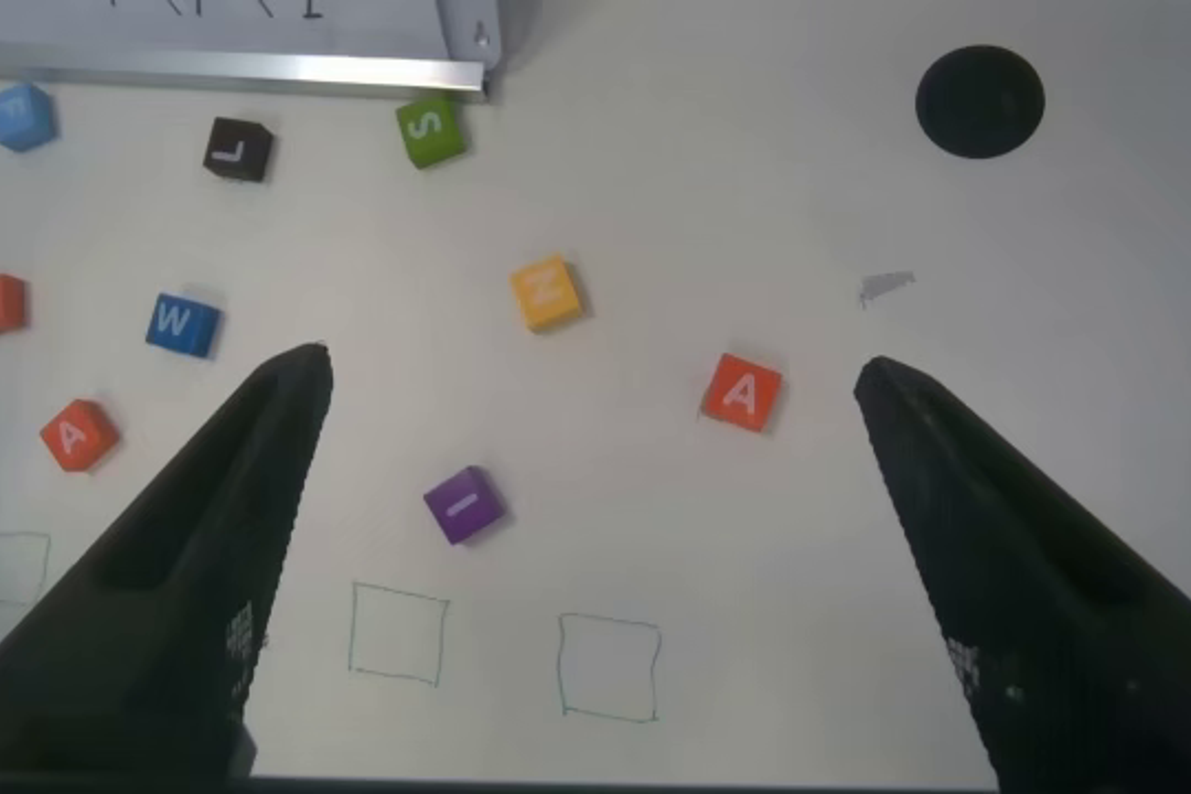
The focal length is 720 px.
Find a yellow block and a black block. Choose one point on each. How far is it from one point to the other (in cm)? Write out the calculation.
Yellow block: pixel (545, 290), depth ~ 36.3 cm
Black block: pixel (241, 140), depth ~ 39.8 cm
Gap across the image ~ 19.2 cm
Depth gap = 39.8 - 36.3 = 3.5 cm
Distance = sqrt(gap across the image**2 + depth gap**2) = sqrt(19.2**2 + 3.5**2) = 19.5 cm
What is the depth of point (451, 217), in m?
0.391
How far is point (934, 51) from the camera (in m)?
0.361
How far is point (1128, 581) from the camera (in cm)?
7.4
